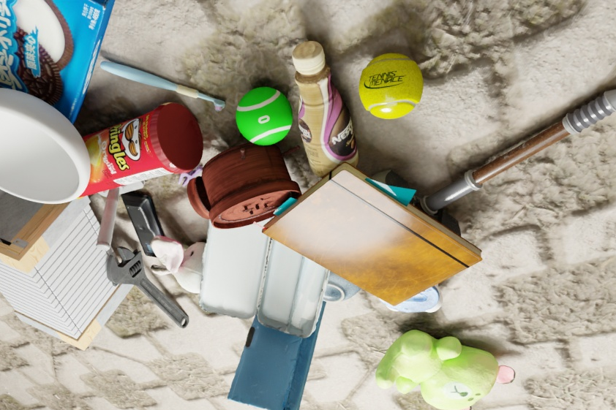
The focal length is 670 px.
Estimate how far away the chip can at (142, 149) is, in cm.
87.5
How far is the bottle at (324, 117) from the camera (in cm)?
74.7
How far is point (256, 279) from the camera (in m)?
0.955
